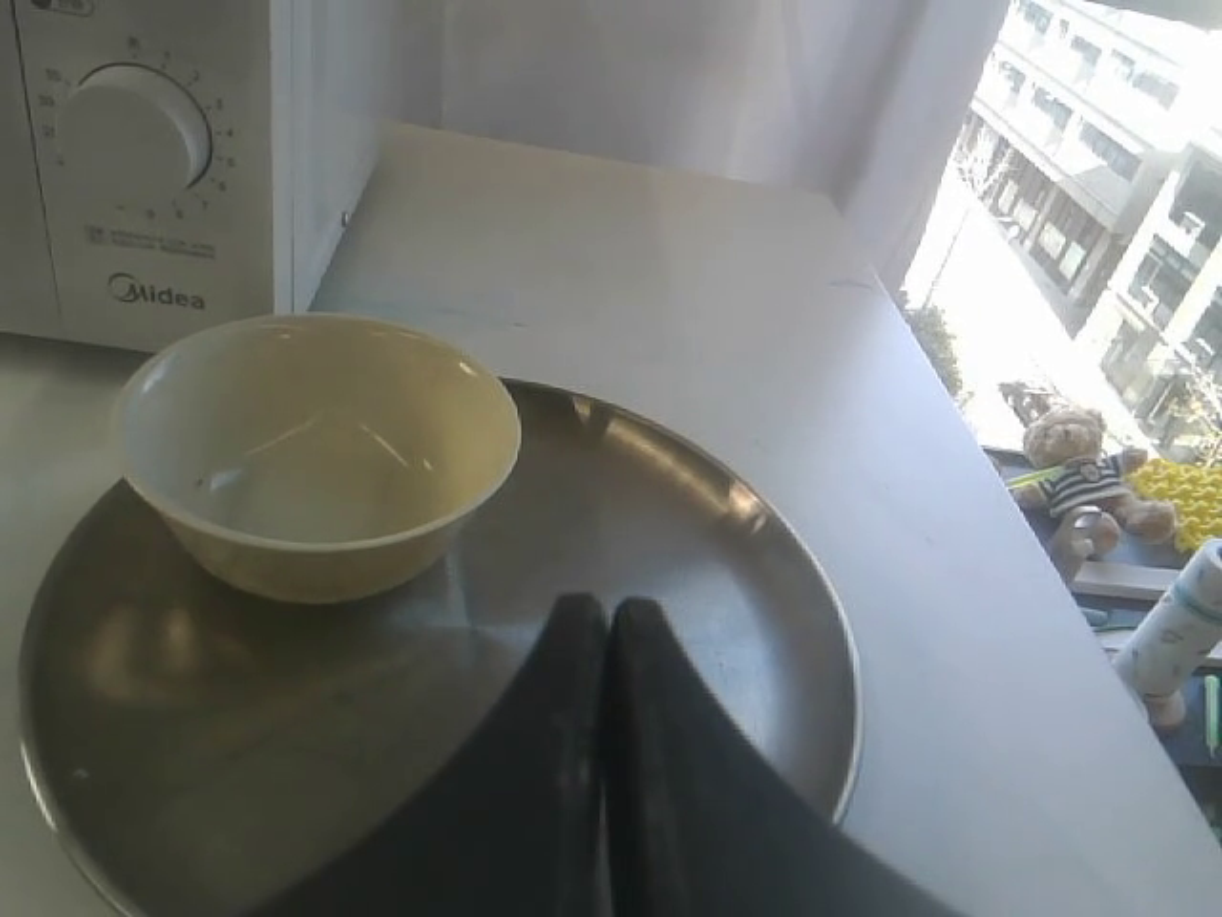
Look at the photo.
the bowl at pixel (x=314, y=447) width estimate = 121 mm
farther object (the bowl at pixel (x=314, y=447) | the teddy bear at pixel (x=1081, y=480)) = the teddy bear
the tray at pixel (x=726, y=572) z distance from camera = 362 mm
